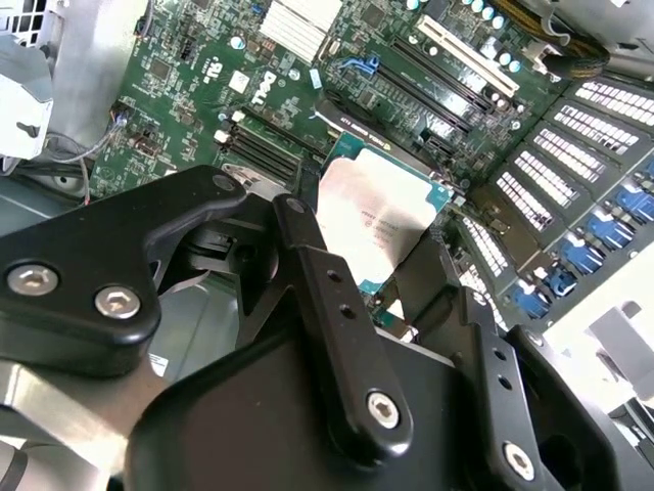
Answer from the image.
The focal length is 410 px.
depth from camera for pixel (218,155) about 32.9 centimeters
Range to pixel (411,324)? about 13.2 centimeters
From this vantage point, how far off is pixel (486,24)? about 27.4 centimeters
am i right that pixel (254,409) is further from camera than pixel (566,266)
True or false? false
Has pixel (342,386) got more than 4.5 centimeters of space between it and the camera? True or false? true
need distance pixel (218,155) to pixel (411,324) about 24.8 centimeters
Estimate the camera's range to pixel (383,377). about 7.0 centimeters
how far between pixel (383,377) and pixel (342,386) about 0.9 centimeters
